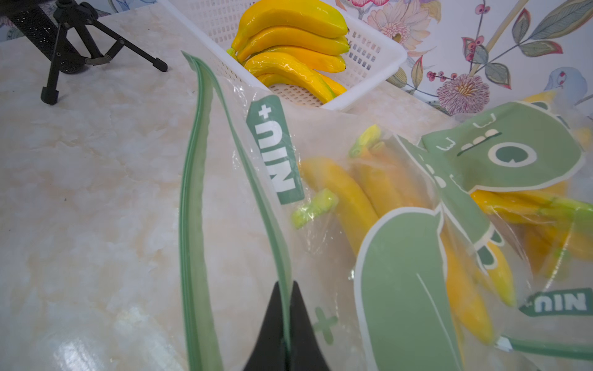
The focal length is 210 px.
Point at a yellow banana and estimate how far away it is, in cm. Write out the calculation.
Location: (311, 16)
Edge pixels: (238, 26), (339, 13)
Size in the image = sqrt((339 - 238)^2 + (26 - 13)^2) = 102 px
Physical size ≈ 16.3 cm
Depth = focal length * physical size / size in the image = 210 * 16.3 / 102 = 33.6 cm
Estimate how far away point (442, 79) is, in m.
0.446
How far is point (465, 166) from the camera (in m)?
0.301
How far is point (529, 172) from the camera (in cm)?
25.1
